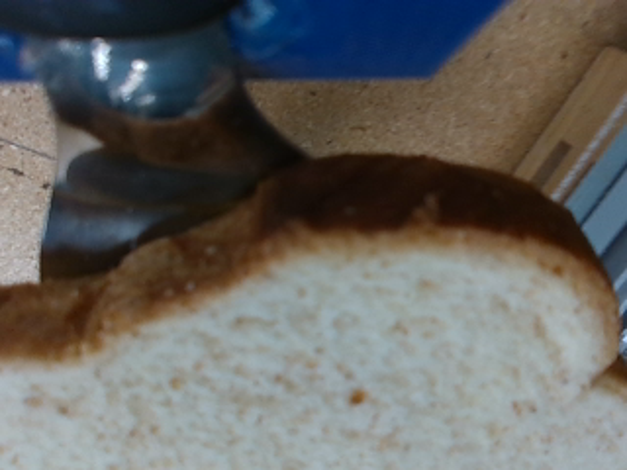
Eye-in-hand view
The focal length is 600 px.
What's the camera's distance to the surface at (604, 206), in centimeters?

approximately 22.3 centimeters

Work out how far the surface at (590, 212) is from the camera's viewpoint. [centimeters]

approximately 22.7 centimeters

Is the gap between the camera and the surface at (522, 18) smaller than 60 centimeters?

yes

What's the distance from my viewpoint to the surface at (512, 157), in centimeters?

approximately 28.6 centimeters

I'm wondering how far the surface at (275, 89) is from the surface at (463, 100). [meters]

approximately 0.084 meters

